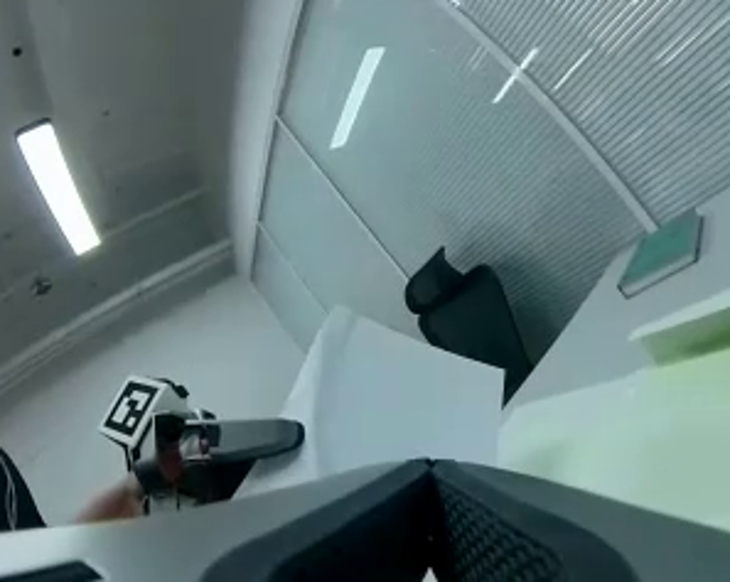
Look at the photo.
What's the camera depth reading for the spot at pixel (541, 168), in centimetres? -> roughly 104 centimetres
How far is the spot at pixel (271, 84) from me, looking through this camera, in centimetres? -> roughly 193 centimetres
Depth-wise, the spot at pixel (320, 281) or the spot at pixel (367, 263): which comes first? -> the spot at pixel (367, 263)
